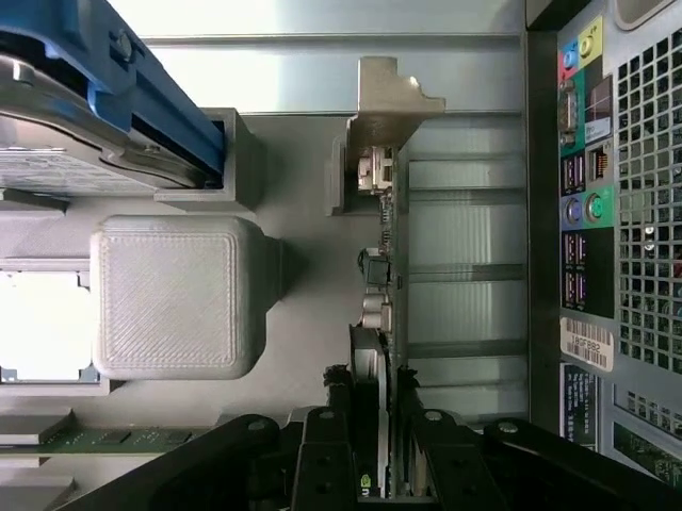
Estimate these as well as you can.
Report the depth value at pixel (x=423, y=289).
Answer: 8.6 in
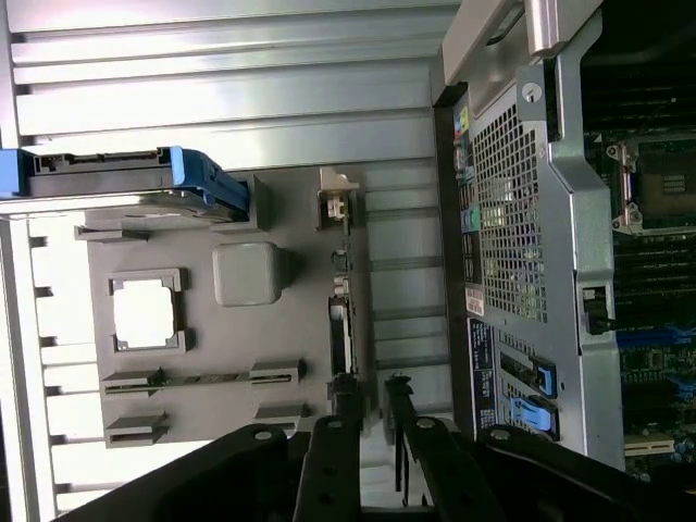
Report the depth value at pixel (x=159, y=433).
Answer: 12.8 in
